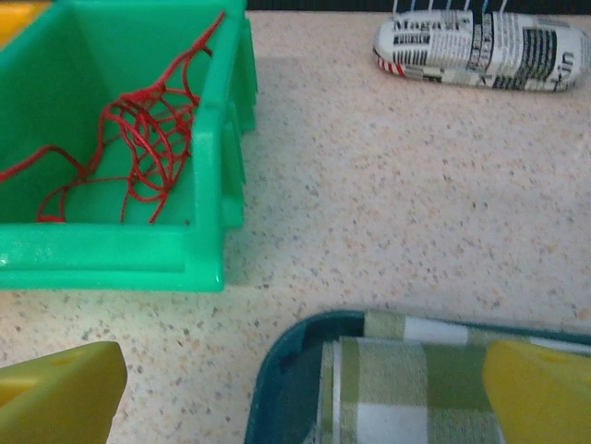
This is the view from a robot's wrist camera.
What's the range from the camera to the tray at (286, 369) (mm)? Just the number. 150
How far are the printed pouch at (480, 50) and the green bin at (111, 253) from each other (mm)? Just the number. 286
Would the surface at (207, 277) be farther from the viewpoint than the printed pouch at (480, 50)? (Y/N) N
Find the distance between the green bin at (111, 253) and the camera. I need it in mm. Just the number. 149
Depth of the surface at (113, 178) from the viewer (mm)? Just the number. 227
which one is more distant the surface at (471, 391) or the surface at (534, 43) surface at (534, 43)
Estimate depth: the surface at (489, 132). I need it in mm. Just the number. 255
